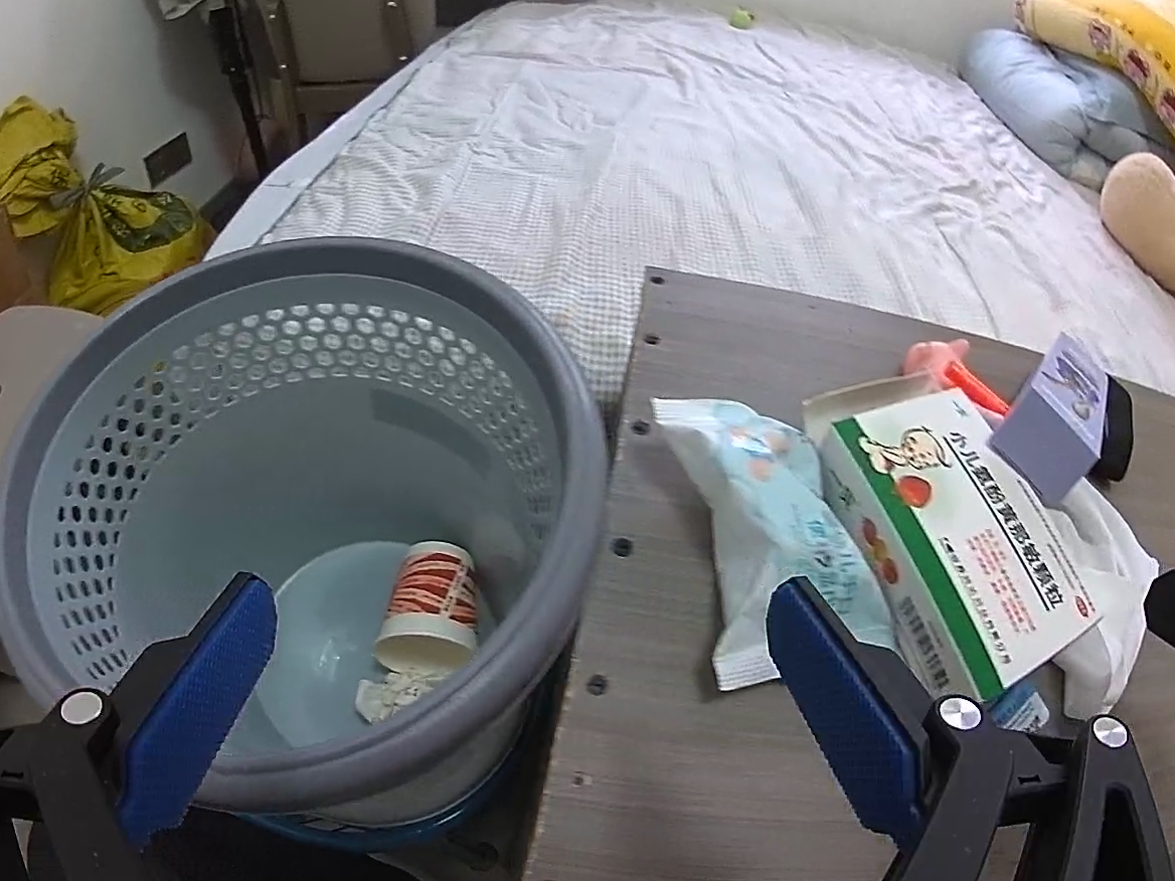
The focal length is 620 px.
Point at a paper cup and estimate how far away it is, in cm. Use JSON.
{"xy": [430, 631], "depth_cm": 36.5}
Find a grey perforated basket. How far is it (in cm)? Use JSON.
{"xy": [284, 403], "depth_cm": 35.9}
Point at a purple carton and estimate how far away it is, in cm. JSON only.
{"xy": [1050, 435], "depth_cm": 17.9}
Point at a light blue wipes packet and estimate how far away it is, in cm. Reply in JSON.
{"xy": [753, 467], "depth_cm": 19.9}
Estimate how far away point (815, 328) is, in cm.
30.3
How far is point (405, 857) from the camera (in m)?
0.528
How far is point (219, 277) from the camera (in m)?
0.293
